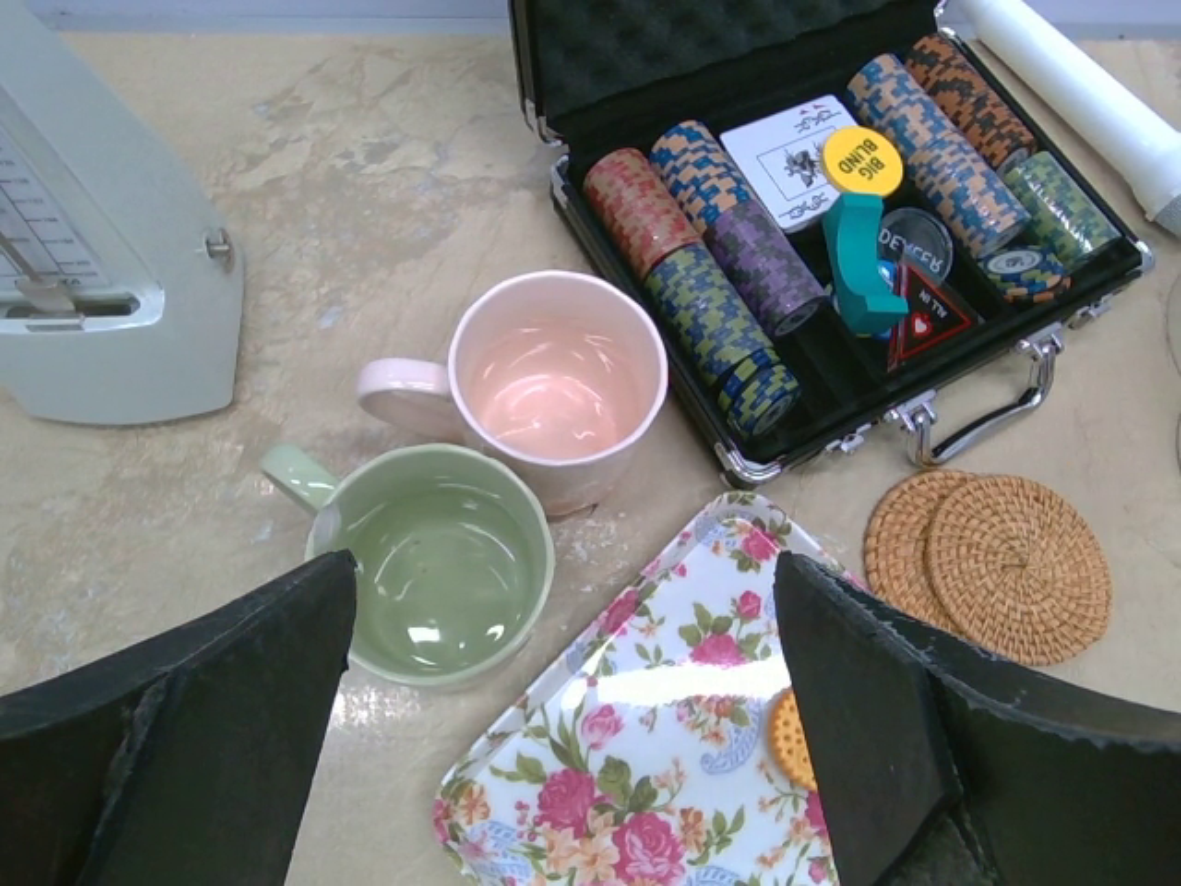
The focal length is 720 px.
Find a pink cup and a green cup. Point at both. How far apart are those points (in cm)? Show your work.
Pink cup: pixel (550, 383), depth: about 36.9 cm
Green cup: pixel (445, 534), depth: about 33.6 cm
Offset in the image plane: about 8.7 cm
Depth offset = 36.9 - 33.6 = 3.3 cm
Total distance = sqrt(offset in the image plane^2 + depth offset^2) = sqrt(8.7^2 + 3.3^2) = 9.3 cm
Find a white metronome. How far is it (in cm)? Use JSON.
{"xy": [120, 263], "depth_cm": 28.2}
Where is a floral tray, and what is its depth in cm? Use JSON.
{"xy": [624, 774], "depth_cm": 31.7}
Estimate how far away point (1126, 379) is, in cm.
42.8
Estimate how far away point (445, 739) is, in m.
0.315
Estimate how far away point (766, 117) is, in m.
0.428
